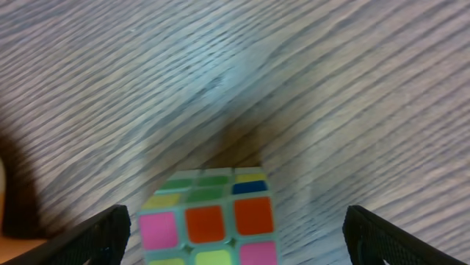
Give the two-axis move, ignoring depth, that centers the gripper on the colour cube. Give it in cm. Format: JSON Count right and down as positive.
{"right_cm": -1.0, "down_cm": -0.1}

